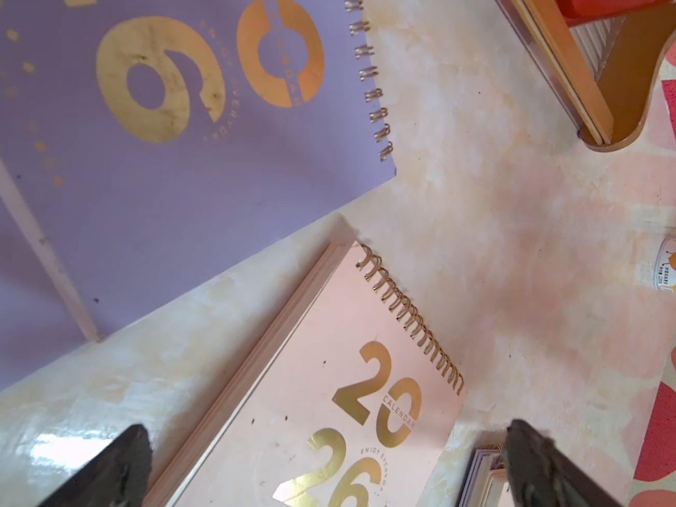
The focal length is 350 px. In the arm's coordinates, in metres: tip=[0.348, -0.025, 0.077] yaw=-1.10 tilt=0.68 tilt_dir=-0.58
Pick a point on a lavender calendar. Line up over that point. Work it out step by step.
Lavender calendar: pixel (153, 125)
Going straight down, the gripper lands at: (233, 347)
Offset right in the image ≈ -0.028 m
Offset up in the image ≈ 0.082 m
Image right, in the arm's axes = (cos(yaw), sin(yaw)) = (cos(-1.10), sin(-1.10)) = (0.454, -0.891)
Image up, in the arm's axes = (-sin(yaw), cos(yaw)) = (0.891, 0.454)
Move = offset right × image right + offset up × image up = -0.028 × (0.454, -0.891) + 0.082 × (0.891, 0.454) = (0.060, 0.062) m
Target = tip + move = (0.348, -0.025) + (0.060, 0.062) = (0.408, 0.037) m
Length of the move = √(0.060² + 0.062²) = 0.086 m
Lined up before the move (within 0.02 m)? 0.086 ≥ 0.02, so no
